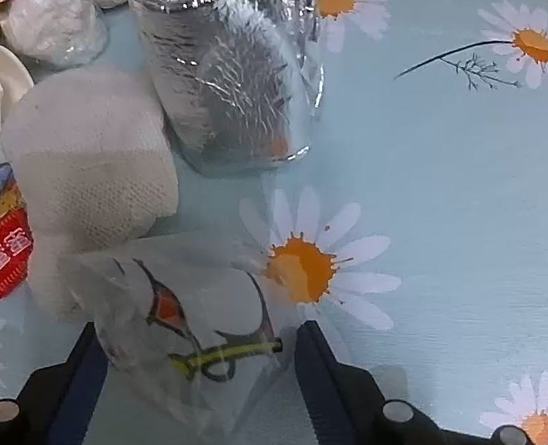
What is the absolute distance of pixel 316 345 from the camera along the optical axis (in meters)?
0.108

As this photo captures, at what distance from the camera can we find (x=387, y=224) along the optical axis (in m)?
0.141

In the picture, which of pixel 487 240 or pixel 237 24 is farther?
pixel 487 240

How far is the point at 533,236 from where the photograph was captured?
13.0 cm

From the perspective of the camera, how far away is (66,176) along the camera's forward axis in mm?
119

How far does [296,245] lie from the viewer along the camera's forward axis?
14.3 cm

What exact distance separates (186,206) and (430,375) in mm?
107

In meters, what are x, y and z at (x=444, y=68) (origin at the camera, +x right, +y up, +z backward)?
(0.075, 0.065, -0.160)

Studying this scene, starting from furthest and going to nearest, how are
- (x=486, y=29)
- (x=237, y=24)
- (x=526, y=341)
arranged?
(x=486, y=29) > (x=526, y=341) > (x=237, y=24)

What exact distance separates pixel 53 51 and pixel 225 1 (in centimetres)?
13.7

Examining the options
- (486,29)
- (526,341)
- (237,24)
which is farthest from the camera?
(486,29)

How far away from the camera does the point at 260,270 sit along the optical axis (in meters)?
0.123

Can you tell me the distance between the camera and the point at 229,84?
0.368 feet

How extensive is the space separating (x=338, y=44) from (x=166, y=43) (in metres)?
0.100

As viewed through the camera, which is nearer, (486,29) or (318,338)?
(318,338)

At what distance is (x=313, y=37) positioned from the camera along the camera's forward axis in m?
0.111

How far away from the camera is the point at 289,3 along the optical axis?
0.100 m

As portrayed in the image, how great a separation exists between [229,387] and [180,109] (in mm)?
85

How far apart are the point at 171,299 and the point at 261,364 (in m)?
0.031

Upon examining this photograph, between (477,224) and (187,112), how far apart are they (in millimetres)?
106

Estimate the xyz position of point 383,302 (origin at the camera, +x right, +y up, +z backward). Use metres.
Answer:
(0.037, -0.026, -0.131)

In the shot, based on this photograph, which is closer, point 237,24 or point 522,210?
point 237,24

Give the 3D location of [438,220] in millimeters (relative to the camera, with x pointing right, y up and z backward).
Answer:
(58, 1, -138)
